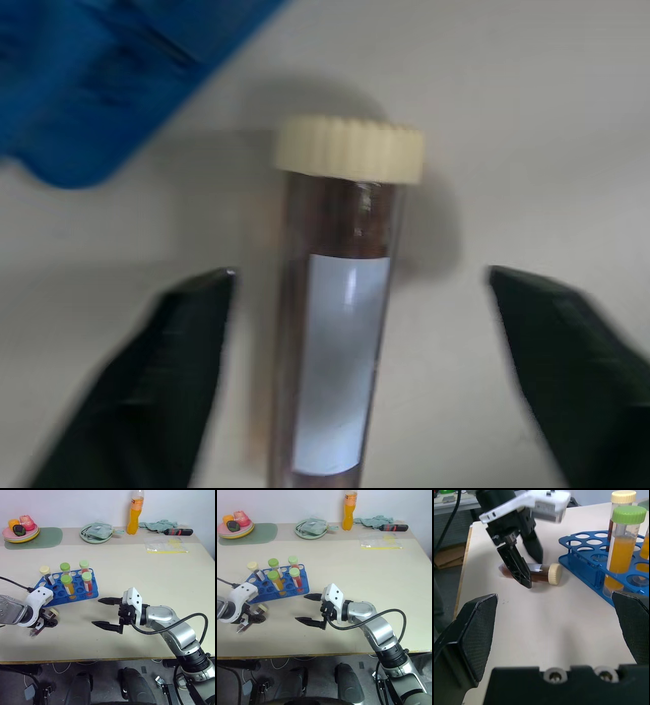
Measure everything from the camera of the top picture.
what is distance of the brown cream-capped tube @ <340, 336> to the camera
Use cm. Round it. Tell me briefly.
In camera coordinates, the brown cream-capped tube @ <340, 336> has a depth of 10cm.
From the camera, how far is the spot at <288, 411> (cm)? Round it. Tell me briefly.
The spot at <288, 411> sits 10cm from the camera.
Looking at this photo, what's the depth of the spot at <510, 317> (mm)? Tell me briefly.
From the lens, the spot at <510, 317> is about 92mm away.
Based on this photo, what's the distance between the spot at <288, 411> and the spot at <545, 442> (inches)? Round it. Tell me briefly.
The spot at <545, 442> lies at a distance from the spot at <288, 411> of about 2in.
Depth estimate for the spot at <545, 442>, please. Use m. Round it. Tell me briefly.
The distance from the camera to the spot at <545, 442> is 0.08m.
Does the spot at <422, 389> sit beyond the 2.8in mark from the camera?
yep
